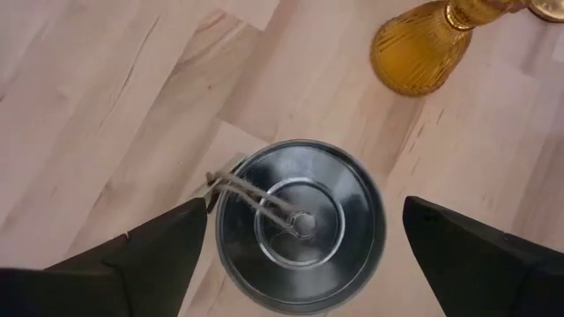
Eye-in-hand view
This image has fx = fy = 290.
### Of the two, the spot at pixel (x=207, y=144) and the silvery cylinder holder seen at (x=300, y=224), which is closest to the camera?
The silvery cylinder holder seen at (x=300, y=224)

### Out of the spot at pixel (x=23, y=222) and the spot at pixel (x=290, y=229), which is closer in?
The spot at pixel (x=290, y=229)

### How much farther than the spot at pixel (x=463, y=295) is the spot at pixel (x=472, y=123) from the camera in metres?
0.162 m

### Measure the straight-line distance from the silvery cylinder holder seen at (x=300, y=224) to the spot at pixel (x=167, y=105). In metres, please.
0.145 m

